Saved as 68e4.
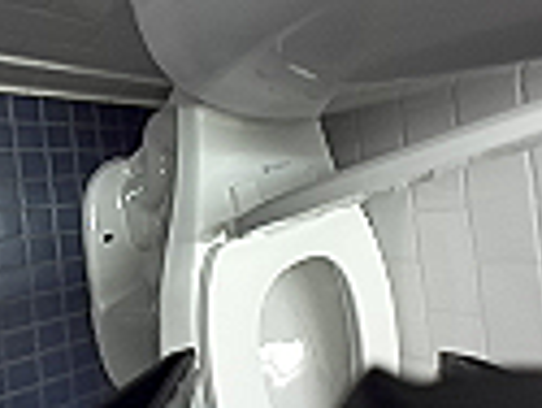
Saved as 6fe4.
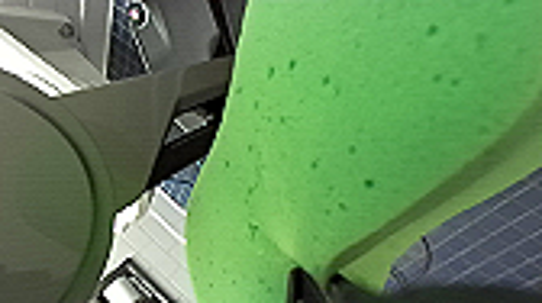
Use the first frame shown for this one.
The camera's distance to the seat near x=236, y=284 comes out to 16.8 in.
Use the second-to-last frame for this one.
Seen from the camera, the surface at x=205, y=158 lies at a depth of 16.8 in.
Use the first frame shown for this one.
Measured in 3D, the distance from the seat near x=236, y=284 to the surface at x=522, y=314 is 15.0 in.
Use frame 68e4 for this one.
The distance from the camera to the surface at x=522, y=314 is 20.6 in.
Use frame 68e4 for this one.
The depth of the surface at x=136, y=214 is 29.6 in.
